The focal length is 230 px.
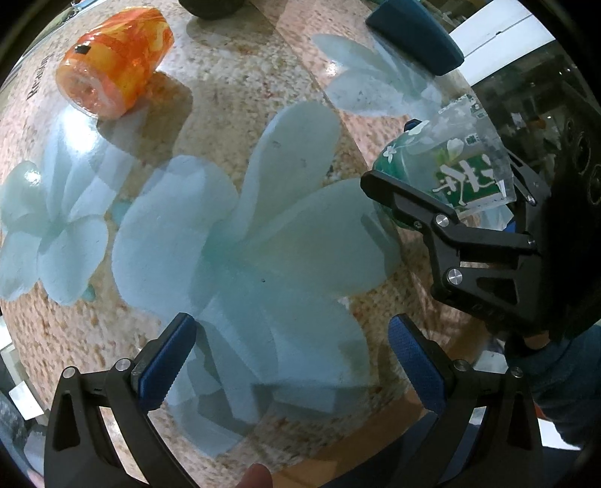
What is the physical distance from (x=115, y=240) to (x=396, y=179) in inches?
6.12

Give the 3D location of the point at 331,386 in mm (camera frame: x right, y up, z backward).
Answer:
(24, -91, -132)

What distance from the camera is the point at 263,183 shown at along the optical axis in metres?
0.126

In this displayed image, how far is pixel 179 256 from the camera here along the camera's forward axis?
0.367ft

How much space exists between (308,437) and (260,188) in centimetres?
17.3

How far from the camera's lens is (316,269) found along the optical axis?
13.3 centimetres

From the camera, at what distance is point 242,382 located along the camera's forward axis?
0.384 ft

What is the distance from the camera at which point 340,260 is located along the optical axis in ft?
0.450

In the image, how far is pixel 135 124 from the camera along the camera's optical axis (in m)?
0.104

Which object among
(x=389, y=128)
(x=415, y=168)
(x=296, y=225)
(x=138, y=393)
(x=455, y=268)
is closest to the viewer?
(x=138, y=393)

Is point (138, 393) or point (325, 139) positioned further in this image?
point (325, 139)

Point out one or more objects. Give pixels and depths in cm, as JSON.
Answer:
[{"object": "table", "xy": [233, 94], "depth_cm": 12.3}, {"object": "cup", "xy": [447, 169], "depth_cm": 8.6}]

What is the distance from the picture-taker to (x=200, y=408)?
0.355 ft

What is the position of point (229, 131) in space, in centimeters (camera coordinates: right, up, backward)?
(-4.0, 7.1, -12.2)

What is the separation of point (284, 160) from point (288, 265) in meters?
0.062

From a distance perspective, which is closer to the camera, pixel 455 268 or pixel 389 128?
pixel 455 268

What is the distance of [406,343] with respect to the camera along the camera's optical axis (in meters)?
0.089

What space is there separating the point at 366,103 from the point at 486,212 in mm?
184
